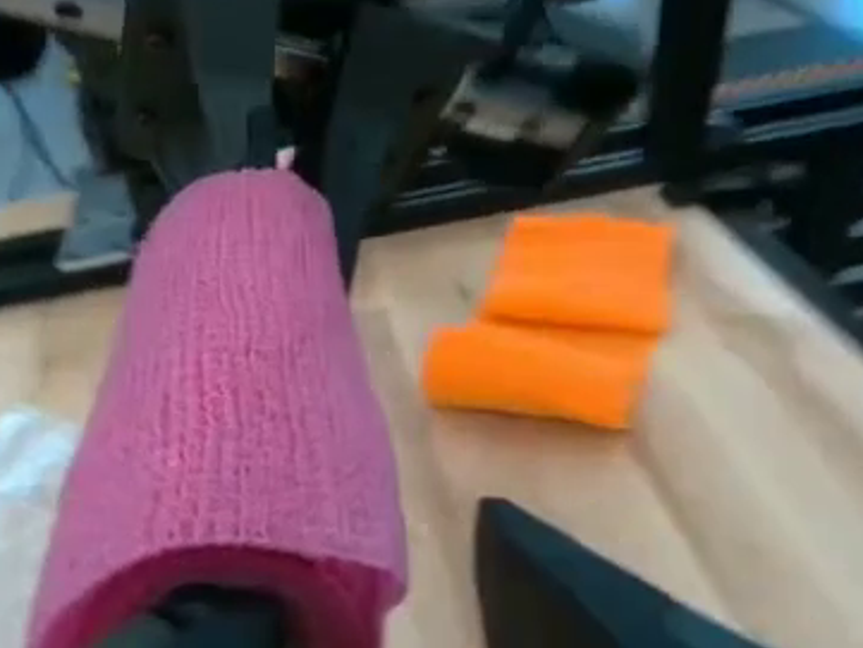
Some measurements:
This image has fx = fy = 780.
Q: how much to move the arm left or right and up or down so it lines up with the pink roll @ 230,486
Reply in plain English.
A: 2.0 centimetres to the left and 1.6 centimetres up in the end effector's frame.
